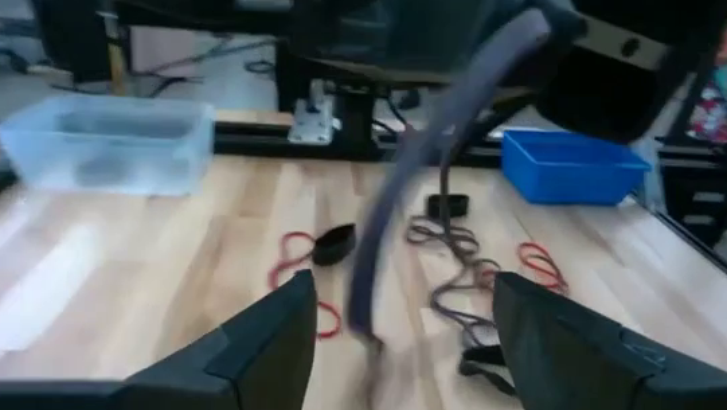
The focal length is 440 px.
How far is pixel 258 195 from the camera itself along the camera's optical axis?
0.479 meters

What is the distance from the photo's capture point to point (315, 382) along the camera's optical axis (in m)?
0.275

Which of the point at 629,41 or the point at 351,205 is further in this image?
the point at 351,205

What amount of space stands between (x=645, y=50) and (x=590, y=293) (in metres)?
0.288

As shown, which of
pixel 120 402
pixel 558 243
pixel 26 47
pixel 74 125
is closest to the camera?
pixel 120 402

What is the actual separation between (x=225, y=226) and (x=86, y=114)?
26.9cm

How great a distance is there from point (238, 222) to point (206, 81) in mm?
3751

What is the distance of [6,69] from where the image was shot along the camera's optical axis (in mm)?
3629

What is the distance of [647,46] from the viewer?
0.464 ft

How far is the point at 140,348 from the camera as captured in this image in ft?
0.938

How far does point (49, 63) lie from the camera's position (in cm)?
350.5

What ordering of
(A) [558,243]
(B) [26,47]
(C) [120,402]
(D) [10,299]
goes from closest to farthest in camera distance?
(C) [120,402], (D) [10,299], (A) [558,243], (B) [26,47]

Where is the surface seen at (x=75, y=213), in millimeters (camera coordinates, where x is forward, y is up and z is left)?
(419, -8, 277)

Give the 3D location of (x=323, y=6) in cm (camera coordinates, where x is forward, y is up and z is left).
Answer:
(11.8, 5.4, 1.1)

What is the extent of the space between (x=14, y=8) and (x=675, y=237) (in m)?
5.400

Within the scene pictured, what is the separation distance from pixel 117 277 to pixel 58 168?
0.174m

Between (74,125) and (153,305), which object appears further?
(74,125)

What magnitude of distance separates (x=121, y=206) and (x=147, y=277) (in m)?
0.126

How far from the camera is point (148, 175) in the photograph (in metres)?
0.451

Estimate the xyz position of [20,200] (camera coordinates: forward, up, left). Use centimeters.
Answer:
(42.9, 0.4, 33.8)

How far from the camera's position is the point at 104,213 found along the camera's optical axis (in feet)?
1.389

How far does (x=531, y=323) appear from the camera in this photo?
3.38 inches
